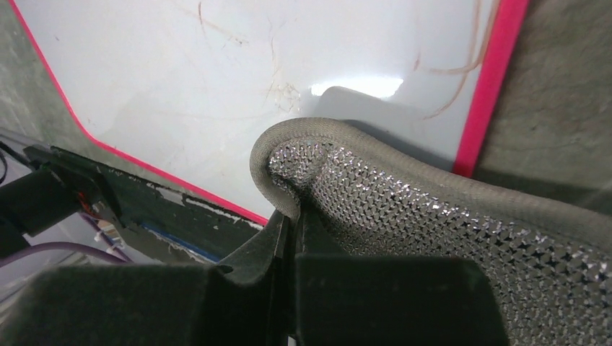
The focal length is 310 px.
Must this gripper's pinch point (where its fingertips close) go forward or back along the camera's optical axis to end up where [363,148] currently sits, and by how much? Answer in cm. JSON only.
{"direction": "back", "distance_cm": 4.6}

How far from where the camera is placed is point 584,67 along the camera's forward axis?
0.240 feet

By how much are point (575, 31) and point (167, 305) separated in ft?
0.314

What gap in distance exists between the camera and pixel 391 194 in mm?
103

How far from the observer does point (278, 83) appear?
12.2 centimetres

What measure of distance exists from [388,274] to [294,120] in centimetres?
8.9

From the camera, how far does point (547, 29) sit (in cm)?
7.3

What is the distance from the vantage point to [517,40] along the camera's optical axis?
0.254 feet

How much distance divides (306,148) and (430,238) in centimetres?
5.2

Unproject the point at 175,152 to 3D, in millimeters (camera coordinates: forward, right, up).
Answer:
(197, -86, 12)

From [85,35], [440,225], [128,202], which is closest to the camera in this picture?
[440,225]

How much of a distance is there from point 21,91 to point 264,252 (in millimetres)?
381

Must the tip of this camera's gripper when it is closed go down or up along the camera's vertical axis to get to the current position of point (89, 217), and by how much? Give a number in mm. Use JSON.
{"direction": "down", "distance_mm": 42}

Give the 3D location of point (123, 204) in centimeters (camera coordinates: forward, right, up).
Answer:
(31.8, -19.3, -3.4)

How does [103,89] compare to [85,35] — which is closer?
[85,35]

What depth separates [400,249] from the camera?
0.109m

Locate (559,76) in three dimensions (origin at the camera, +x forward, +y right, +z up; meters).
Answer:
(0.076, 0.061, 0.024)

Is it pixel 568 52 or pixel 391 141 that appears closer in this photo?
pixel 568 52

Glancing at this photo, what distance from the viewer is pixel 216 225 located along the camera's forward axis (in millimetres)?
225

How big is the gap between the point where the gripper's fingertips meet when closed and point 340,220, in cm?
3.5

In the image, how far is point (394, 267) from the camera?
3.3cm

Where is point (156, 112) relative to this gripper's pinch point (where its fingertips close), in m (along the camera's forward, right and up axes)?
(0.035, -0.086, 0.054)

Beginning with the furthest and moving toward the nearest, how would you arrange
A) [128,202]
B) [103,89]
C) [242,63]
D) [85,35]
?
[128,202]
[103,89]
[85,35]
[242,63]

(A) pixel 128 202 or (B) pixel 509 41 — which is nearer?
(B) pixel 509 41

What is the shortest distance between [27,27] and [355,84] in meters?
0.261

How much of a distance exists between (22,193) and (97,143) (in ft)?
0.452

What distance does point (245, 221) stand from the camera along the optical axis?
0.200 metres
